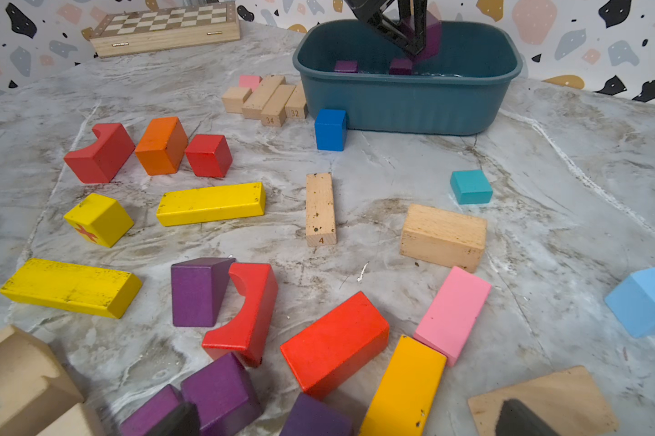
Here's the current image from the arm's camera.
1. Suppose a straight sweep across the picture passes the purple brick seen at column 200, row 277 and then the teal cube seen at column 470, row 184. Does it end on the right or left side?
right
2. Would it be a mistake to describe the teal cube seen at column 470, row 184 as being to the left of the purple brick seen at column 200, row 277 in this photo?
yes
3. If paint floods the photo upward from the bottom, does the purple brick seen at column 200, row 277 stay clear of it longer than the teal cube seen at column 470, row 184?
no
